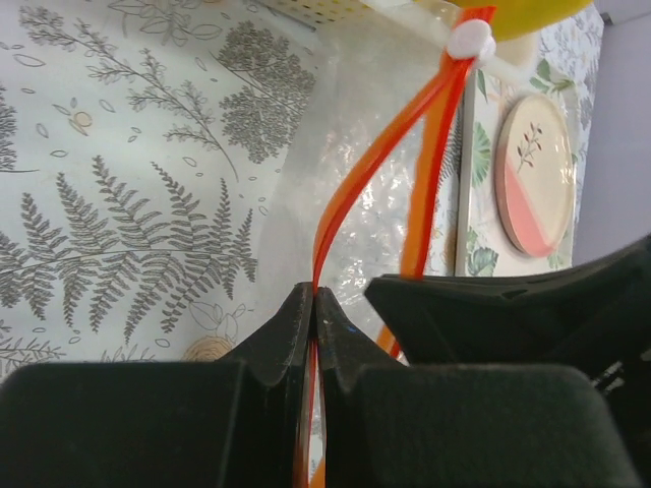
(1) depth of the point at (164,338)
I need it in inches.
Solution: 9.3 in, roughly.
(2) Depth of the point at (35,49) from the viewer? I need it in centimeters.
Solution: 18.7 cm or so.
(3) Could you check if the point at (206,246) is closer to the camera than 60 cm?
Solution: yes
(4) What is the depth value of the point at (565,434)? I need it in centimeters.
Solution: The depth is 3.0 cm.
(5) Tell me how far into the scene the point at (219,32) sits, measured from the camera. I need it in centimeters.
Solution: Looks like 24.5 cm.
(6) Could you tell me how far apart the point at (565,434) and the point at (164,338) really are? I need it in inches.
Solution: roughly 9.3 in
